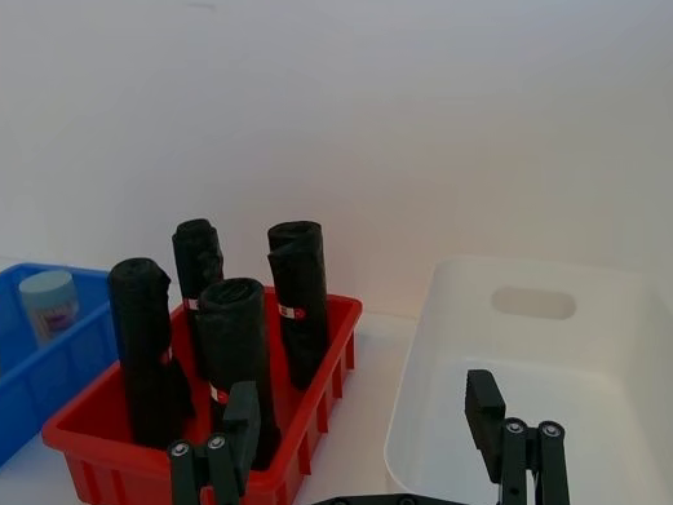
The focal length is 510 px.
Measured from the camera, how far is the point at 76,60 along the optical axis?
61.3 centimetres

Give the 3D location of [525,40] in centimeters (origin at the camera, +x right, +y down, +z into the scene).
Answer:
(17.6, -19.7, 45.9)

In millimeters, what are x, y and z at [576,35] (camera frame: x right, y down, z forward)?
(218, -197, 444)

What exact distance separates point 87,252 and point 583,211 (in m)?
0.648

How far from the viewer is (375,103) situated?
1.724 feet

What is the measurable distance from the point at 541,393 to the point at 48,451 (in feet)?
1.430

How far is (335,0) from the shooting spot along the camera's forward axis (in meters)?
0.498

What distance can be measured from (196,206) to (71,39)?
0.246 m

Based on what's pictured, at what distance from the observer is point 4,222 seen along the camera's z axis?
0.760m

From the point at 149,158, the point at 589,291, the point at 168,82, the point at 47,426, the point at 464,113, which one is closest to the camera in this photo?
the point at 47,426

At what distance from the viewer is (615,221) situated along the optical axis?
0.498 m

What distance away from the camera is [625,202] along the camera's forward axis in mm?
488

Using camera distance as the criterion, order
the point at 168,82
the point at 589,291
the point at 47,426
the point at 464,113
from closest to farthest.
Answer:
the point at 47,426 → the point at 589,291 → the point at 464,113 → the point at 168,82

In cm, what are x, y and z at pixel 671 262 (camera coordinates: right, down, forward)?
(33.5, 1.0, 49.7)

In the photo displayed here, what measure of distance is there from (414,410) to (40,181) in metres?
0.602

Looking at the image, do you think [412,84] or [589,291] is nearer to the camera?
[589,291]

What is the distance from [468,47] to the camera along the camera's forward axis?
47.7 centimetres

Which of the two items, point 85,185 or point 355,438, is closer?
point 355,438

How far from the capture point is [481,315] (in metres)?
0.512

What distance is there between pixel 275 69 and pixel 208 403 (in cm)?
34.9

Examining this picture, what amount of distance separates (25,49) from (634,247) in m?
0.742

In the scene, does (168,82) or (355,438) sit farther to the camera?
(168,82)

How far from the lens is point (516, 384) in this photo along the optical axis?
49.0cm
